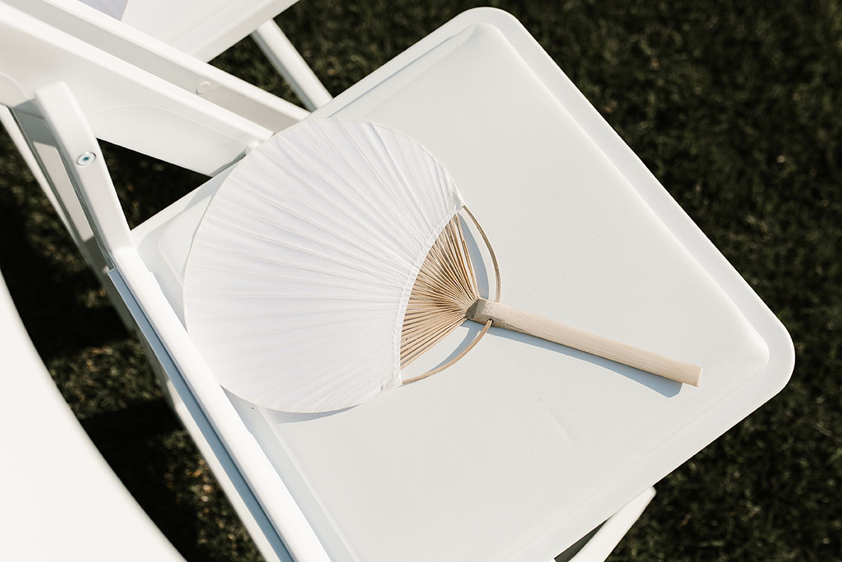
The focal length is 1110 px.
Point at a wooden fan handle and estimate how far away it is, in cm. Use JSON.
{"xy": [582, 340], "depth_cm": 85.0}
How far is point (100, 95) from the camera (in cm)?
83.3
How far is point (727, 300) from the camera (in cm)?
86.5
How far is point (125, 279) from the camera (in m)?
0.864
